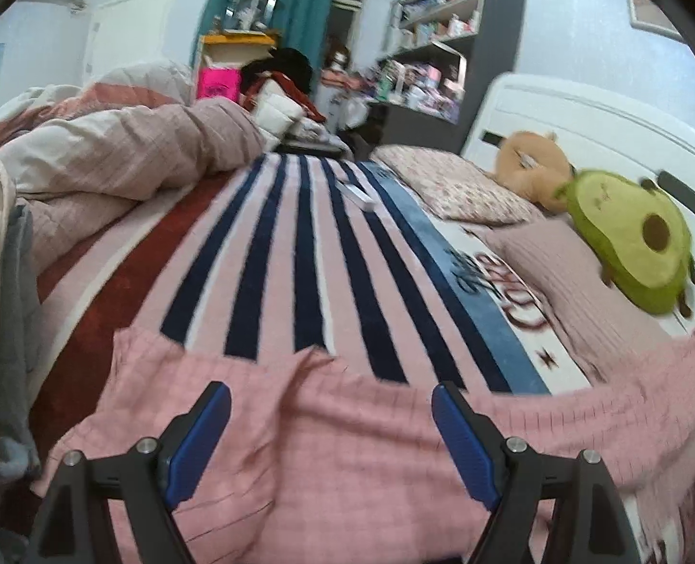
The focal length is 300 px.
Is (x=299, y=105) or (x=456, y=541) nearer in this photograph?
(x=456, y=541)

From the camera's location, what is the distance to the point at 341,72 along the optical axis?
2.172 m

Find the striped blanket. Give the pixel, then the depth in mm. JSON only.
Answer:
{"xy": [286, 270], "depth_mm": 386}

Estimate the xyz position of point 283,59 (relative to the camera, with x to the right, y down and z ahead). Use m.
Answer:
(-0.367, -1.393, 1.412)

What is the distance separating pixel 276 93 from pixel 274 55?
33.5 centimetres

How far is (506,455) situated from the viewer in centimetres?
6.5

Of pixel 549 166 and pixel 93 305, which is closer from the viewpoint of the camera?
pixel 93 305

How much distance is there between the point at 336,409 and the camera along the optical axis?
0.667ft

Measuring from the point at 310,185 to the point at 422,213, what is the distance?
0.287 m

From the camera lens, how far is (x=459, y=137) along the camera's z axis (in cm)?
120.4

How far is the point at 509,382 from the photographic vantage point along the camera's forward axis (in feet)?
0.946

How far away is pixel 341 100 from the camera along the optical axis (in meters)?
2.282

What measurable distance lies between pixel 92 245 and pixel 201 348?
29.3cm

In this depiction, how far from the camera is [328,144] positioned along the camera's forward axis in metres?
1.631

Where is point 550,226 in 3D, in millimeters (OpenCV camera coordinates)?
(462, -134, 546)

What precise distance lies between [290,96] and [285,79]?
0.120 meters

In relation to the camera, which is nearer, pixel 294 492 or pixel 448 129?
pixel 294 492

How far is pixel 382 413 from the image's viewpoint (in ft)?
0.686
